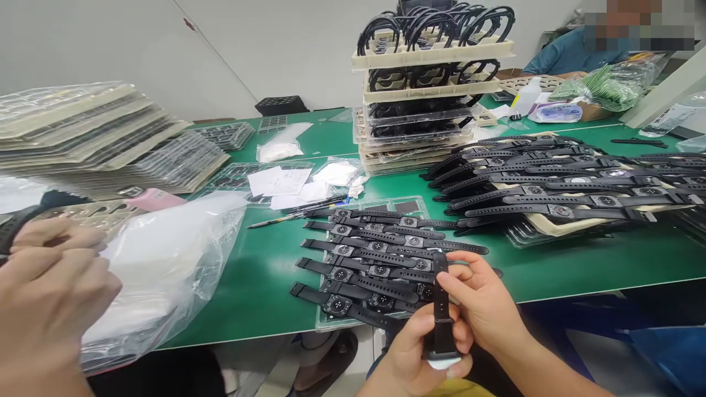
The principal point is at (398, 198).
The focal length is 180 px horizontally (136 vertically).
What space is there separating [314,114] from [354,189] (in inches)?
30.91

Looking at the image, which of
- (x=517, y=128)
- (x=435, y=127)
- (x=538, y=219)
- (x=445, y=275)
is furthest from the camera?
(x=517, y=128)

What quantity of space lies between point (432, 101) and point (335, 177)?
0.34 meters

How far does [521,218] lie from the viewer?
0.31 metres

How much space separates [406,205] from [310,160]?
0.41 metres

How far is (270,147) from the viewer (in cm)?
62.3

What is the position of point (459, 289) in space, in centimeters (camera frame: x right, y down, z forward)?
(6.7, 13.3, 19.3)

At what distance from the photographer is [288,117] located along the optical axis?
3.031ft

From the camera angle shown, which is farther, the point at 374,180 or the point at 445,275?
the point at 374,180

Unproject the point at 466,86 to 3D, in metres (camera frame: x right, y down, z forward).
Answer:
(0.110, -0.238, 0.282)

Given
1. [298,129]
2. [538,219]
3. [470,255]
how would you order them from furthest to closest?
[298,129] > [538,219] > [470,255]

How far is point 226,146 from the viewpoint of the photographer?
67.5cm

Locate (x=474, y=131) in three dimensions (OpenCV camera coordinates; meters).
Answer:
(0.288, -0.339, 0.669)

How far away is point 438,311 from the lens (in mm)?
197

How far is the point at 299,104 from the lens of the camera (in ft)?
5.77

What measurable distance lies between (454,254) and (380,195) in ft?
0.99

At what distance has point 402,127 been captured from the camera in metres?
0.40

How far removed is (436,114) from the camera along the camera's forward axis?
345mm

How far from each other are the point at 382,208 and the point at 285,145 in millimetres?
509

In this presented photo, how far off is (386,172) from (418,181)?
0.344 feet

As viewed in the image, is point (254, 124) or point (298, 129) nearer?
point (298, 129)

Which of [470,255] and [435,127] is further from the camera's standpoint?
[435,127]

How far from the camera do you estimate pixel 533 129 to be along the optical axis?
2.273 ft
